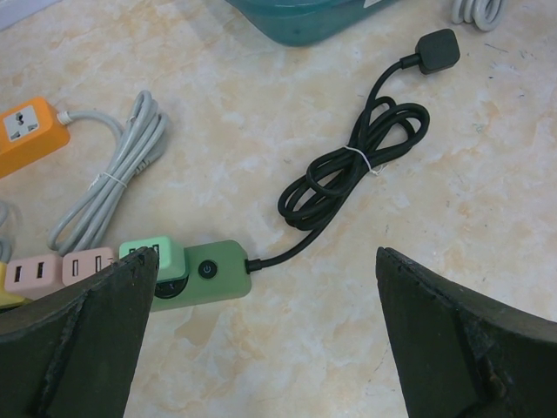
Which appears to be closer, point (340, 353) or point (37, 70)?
point (340, 353)

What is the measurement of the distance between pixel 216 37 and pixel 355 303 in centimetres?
33.2

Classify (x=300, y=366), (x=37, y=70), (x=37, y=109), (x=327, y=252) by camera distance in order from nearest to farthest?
(x=300, y=366) → (x=327, y=252) → (x=37, y=109) → (x=37, y=70)

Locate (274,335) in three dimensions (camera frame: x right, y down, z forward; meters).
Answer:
(-0.004, 0.108, 0.320)

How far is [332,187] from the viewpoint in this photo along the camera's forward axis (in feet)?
1.15

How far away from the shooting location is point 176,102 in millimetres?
409

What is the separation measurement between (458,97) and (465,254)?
0.16 meters

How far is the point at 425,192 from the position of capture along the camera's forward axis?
353 mm

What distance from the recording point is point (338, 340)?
315 millimetres

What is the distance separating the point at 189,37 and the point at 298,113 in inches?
6.73

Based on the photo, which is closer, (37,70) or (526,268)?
(526,268)

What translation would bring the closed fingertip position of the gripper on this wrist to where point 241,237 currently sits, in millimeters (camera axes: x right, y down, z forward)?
(-30, 7, 202)

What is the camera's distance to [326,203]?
319 mm

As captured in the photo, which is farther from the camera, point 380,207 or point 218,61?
point 218,61

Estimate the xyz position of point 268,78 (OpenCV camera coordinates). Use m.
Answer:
(-0.011, -0.142, 0.409)

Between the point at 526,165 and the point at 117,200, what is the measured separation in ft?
1.26

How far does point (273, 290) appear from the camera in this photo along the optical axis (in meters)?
0.33

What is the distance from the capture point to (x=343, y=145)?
375 millimetres

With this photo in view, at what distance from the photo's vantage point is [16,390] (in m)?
0.06

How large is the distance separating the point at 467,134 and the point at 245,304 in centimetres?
26.6

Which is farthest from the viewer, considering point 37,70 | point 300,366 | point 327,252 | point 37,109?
point 37,70

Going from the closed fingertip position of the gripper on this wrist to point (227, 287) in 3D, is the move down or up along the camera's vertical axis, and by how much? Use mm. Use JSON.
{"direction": "down", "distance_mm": 45}

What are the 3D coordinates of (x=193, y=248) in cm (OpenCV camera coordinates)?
(-7.3, 3.4, 32.0)

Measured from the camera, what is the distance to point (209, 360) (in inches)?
12.45

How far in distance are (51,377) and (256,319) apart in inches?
10.20

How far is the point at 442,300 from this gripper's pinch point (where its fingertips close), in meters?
0.07

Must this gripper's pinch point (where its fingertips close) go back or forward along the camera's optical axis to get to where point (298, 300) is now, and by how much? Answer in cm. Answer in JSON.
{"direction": "forward", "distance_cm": 17.9}
